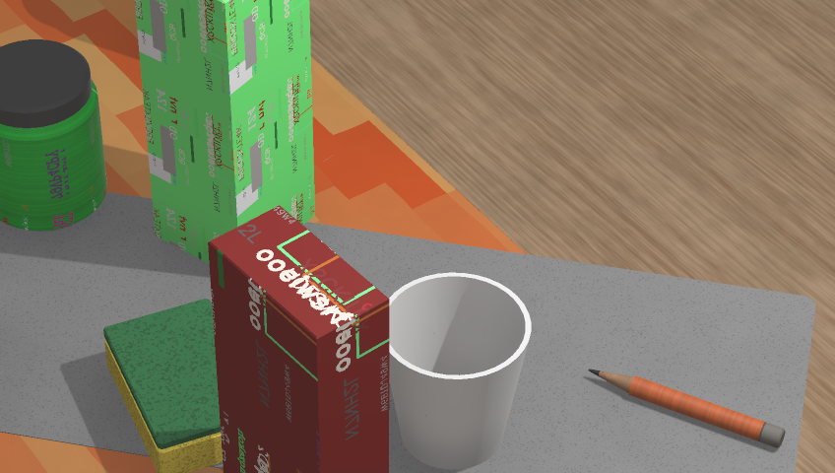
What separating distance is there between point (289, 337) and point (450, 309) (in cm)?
19.0

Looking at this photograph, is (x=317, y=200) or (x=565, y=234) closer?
(x=317, y=200)

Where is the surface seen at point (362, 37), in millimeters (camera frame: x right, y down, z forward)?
(-65, -234, 2805)

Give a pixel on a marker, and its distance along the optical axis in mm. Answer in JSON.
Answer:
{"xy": [696, 408], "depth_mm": 1310}

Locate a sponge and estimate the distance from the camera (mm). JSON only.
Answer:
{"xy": [170, 383], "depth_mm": 1291}

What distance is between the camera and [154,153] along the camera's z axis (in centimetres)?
137.7

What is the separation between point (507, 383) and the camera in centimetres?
124.7

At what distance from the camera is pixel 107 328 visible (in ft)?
4.337

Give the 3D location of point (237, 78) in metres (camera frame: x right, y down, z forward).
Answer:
(-0.099, -0.087, 1.302)

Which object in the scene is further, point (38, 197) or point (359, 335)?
point (38, 197)

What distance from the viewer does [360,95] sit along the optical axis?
8.943 ft

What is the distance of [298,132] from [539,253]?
45.93 inches

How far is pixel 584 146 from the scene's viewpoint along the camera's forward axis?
266.2 cm

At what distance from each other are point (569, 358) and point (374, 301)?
10.29 inches

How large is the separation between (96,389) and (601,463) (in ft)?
0.934

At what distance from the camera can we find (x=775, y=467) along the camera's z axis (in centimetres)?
129.1

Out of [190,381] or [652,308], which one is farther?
[652,308]

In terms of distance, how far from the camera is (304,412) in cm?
114.3

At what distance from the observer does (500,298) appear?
4.189 ft
